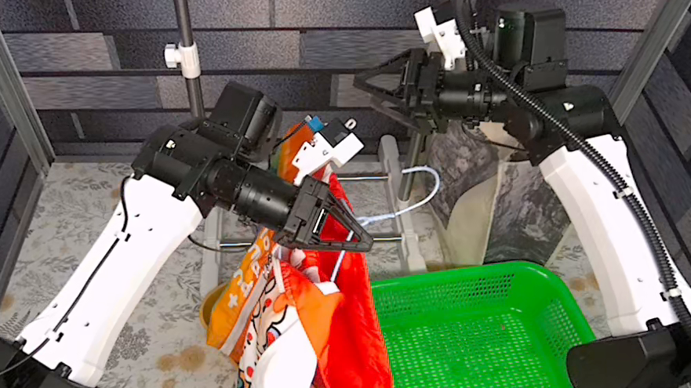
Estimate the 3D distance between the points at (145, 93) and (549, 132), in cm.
83.0
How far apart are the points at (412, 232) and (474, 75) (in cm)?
47.3
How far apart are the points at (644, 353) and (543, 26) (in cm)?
31.5
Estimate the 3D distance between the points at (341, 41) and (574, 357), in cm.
69.7
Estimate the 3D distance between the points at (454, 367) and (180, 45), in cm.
66.1
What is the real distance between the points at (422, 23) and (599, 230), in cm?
31.7
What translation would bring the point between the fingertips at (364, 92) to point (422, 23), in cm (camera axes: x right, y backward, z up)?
6.5, 3.1, 7.5
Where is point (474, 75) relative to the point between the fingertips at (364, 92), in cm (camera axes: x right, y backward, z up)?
11.3, 7.6, 0.3
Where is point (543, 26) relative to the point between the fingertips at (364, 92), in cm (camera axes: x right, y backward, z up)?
15.5, 15.6, 3.2
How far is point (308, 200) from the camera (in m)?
0.572
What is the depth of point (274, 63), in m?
1.102
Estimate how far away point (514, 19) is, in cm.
57.5
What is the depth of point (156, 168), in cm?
51.5
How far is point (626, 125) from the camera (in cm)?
115.7
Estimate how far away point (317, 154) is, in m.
0.630
